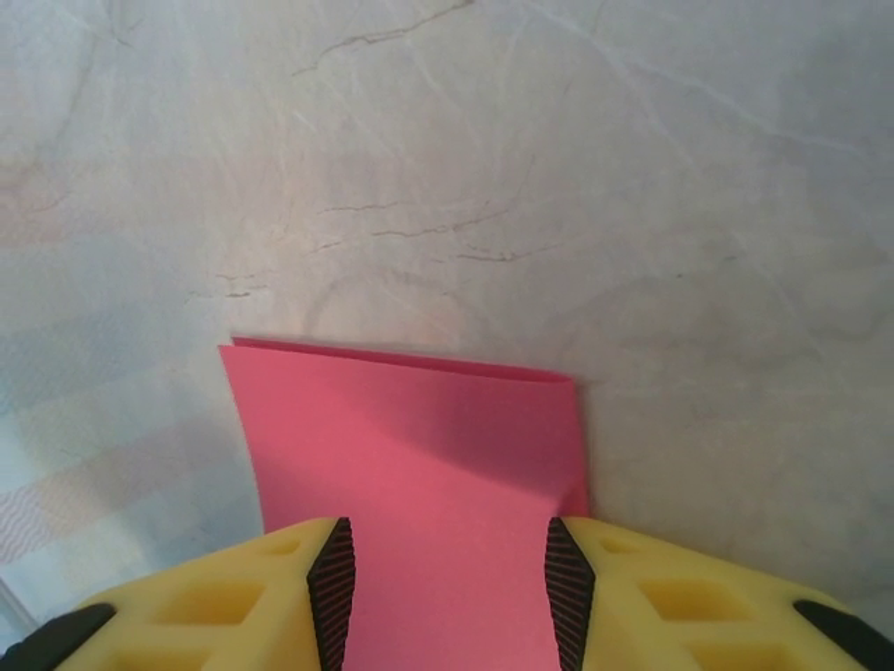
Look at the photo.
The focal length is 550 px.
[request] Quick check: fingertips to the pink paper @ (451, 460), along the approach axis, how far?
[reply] 15 millimeters.
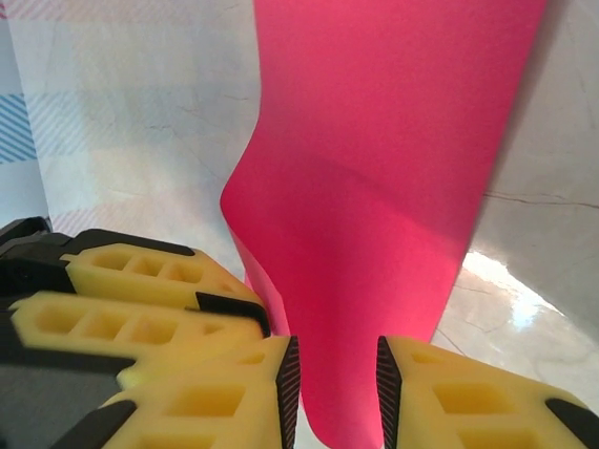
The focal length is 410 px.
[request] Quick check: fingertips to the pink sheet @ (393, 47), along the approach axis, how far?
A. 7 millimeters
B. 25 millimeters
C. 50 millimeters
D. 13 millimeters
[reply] C
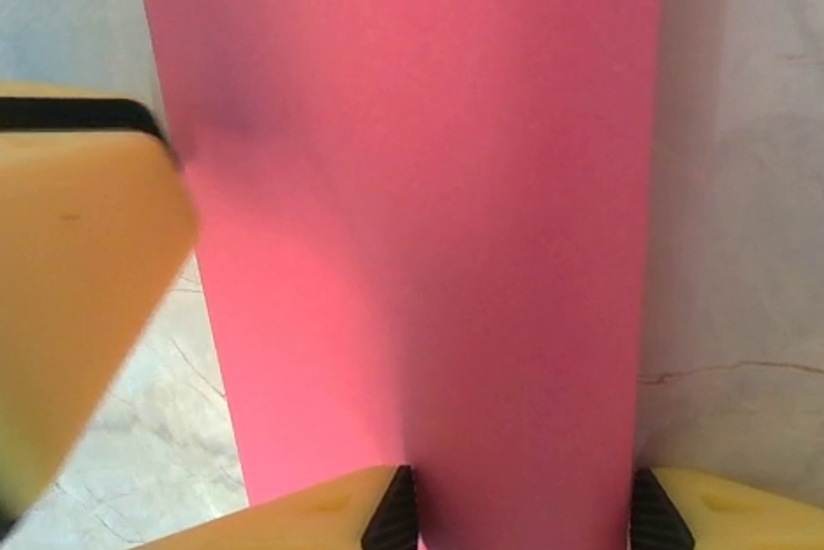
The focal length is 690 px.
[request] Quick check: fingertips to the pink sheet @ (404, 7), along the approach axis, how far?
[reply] 13 millimeters.
